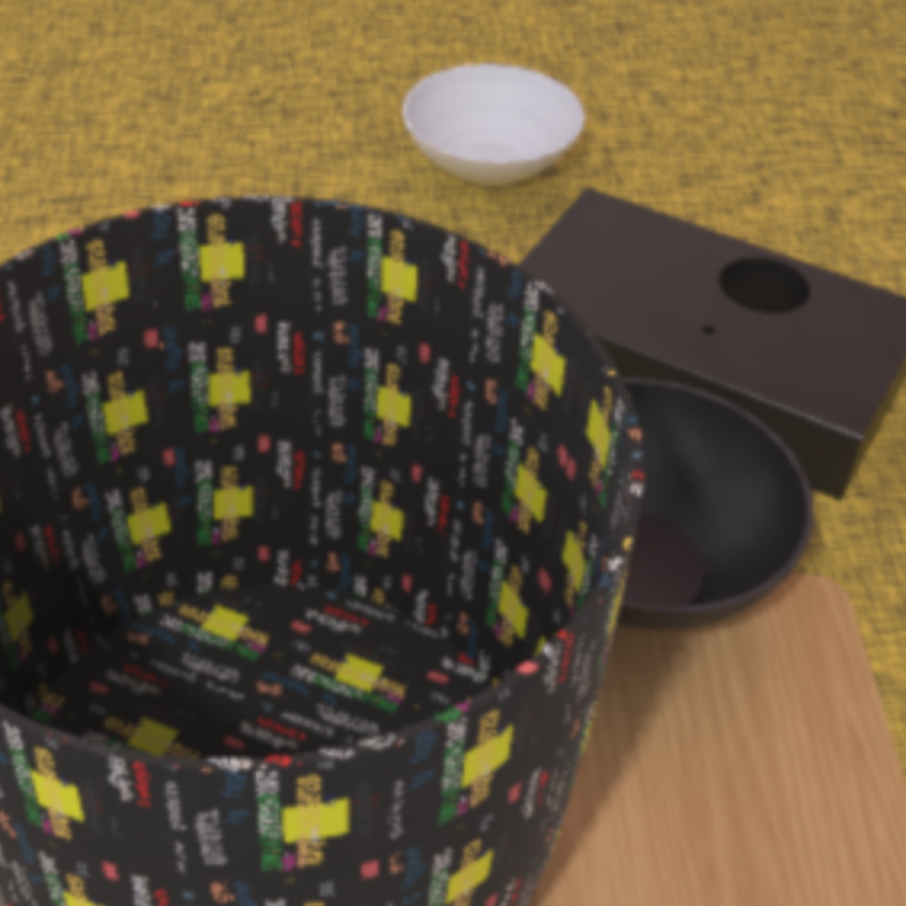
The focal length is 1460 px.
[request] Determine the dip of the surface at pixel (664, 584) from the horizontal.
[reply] 0 deg
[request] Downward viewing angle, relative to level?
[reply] 46 deg
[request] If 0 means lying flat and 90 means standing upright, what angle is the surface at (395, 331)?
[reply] 90 deg
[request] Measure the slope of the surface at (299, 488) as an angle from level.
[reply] 86 deg
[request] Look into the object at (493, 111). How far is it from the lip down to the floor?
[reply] 3.4 centimetres
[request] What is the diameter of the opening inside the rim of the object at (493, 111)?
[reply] 9.6 centimetres
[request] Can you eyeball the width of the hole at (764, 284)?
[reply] 4.2 centimetres
